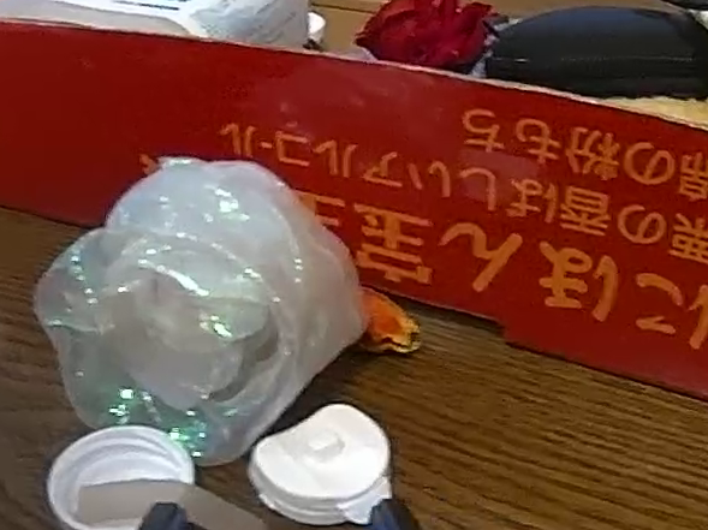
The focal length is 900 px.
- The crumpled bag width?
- About 6.7 centimeters.
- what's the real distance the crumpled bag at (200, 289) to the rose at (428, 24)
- About 16.8 centimeters.
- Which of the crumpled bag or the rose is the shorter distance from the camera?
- The crumpled bag.
